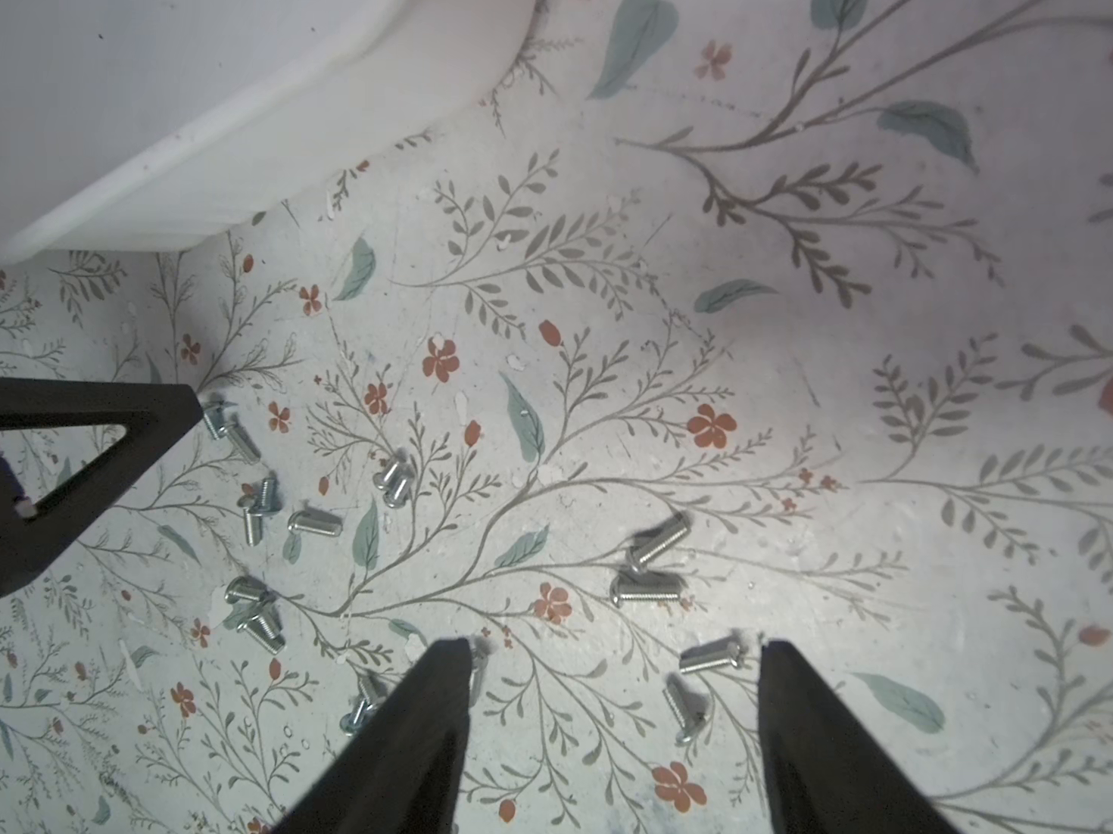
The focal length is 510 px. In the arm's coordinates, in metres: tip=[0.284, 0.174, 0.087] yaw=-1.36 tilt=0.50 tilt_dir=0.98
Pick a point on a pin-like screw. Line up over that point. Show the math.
Pin-like screw: at (689, 721)
Going straight down, the gripper lands at: (699, 520)
Error right in the image ≈ -0.002 m
Error up in the image ≈ -0.067 m
Image right, in the arm's axes = (cos(yaw), sin(yaw)) = (cos(-1.36), sin(-1.36)) = (0.209, -0.978)
Image up, in the arm's axes = (-sin(yaw), cos(yaw)) = (0.978, 0.209)
Move = error right × image right + error up × image up = -0.002 × (0.209, -0.978) + (-0.067) × (0.978, 0.209) = (-0.066, -0.012) m
Target = tip + move = (0.284, 0.174) + (-0.066, -0.012) = (0.218, 0.162) m
Length of the move = √((-0.066)² + (-0.012)²) = 0.067 m
Already lined up (within 0.02 m)? 0.067 ≥ 0.02, so no
